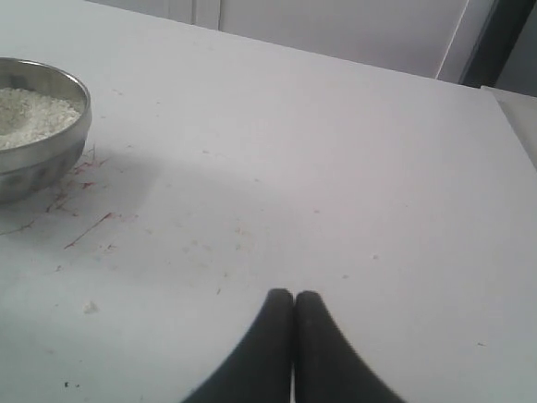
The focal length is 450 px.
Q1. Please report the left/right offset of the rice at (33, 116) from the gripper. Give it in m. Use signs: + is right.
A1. -0.196

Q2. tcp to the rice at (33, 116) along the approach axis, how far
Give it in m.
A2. 0.253

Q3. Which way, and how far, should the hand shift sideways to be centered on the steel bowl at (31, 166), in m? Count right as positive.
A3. -0.173

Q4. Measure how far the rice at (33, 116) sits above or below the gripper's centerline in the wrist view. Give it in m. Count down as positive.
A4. -0.010

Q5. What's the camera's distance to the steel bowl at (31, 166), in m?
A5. 0.308

